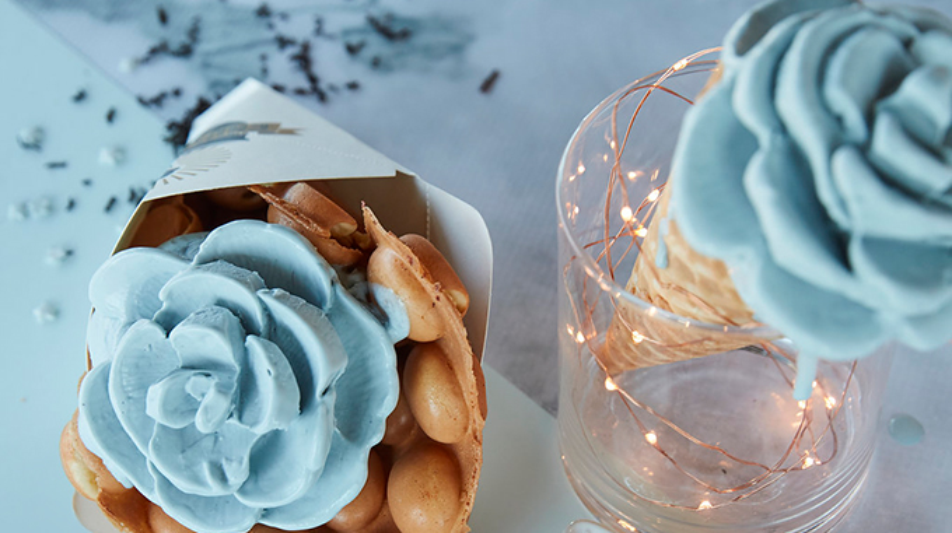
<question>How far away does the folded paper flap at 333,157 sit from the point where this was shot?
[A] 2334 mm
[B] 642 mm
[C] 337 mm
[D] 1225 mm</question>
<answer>C</answer>
